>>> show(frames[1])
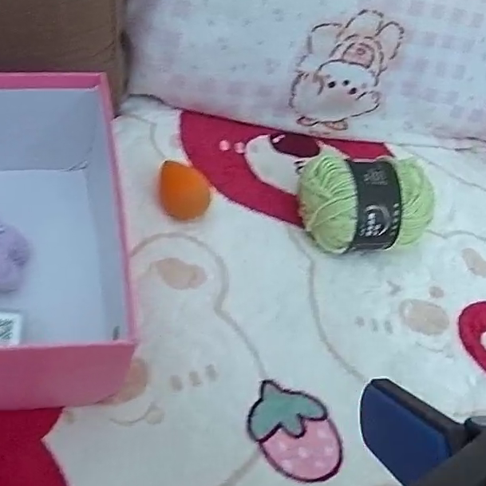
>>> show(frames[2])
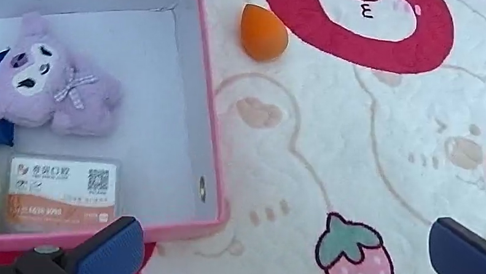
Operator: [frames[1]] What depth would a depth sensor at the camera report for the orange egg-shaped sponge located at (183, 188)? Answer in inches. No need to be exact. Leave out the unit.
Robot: 19
